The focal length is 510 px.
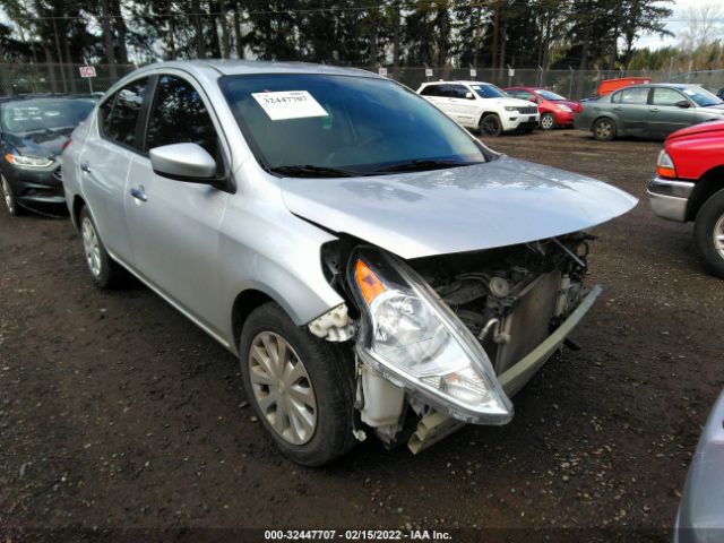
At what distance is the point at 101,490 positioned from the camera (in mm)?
2238

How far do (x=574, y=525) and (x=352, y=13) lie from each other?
41337 millimetres

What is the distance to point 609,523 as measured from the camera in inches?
80.8

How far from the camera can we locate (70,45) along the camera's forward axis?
3900 centimetres

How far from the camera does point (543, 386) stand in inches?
116

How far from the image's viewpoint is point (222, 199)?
95.6 inches

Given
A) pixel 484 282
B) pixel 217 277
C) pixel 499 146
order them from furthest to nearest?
pixel 499 146 > pixel 217 277 > pixel 484 282

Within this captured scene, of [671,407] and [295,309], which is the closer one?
[295,309]

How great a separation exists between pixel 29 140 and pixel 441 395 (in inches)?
285

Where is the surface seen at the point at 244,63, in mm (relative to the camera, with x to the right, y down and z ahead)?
(-708, -1255, 3086)

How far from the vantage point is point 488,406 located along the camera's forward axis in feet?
5.60

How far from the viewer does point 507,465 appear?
2.35m

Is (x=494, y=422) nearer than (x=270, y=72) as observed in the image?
Yes

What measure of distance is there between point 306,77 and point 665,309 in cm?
314

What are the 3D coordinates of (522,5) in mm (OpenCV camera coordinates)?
(12738, -21201, 40625)

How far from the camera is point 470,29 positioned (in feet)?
150

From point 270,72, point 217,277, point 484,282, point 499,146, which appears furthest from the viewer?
point 499,146

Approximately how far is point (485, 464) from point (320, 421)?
0.84 metres

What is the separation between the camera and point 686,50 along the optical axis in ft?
190

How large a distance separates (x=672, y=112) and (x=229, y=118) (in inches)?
538

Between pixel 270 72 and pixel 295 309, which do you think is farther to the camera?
pixel 270 72

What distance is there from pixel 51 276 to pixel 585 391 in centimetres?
461

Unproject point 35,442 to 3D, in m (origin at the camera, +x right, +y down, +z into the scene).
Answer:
(-1.62, 0.85, 2.54)
